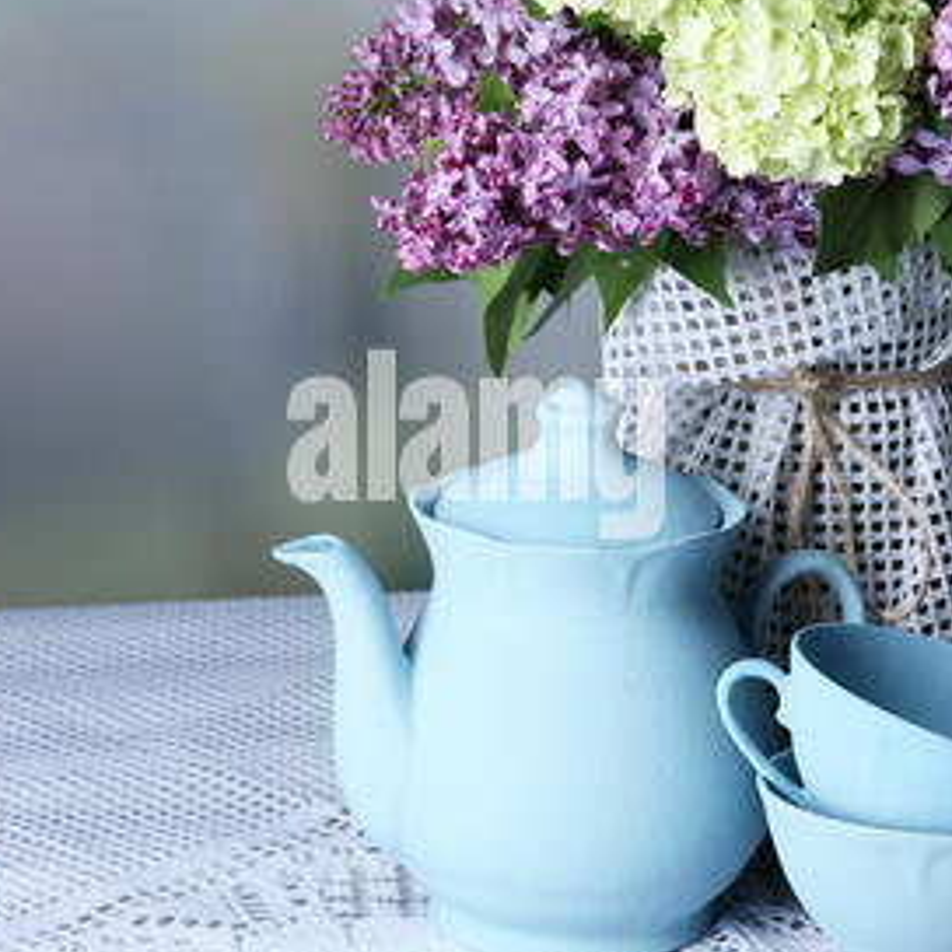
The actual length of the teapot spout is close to 9.7cm.
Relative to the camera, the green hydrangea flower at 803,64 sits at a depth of 94.7cm.
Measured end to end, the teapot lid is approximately 8.2cm.
